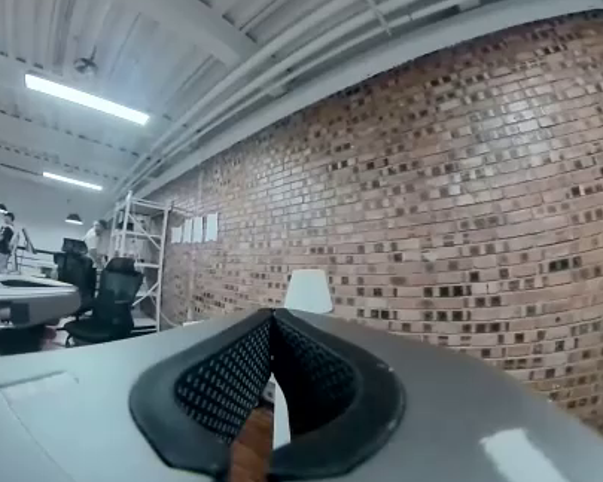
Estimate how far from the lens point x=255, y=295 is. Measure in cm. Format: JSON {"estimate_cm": 176.3}
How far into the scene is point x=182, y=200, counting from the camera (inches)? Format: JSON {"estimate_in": 107.5}
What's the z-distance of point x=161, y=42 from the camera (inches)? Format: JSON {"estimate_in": 49.6}
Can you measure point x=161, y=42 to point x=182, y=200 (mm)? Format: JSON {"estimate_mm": 1939}
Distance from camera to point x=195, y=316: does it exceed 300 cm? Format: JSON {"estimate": false}
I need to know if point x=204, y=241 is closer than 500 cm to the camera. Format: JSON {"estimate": true}
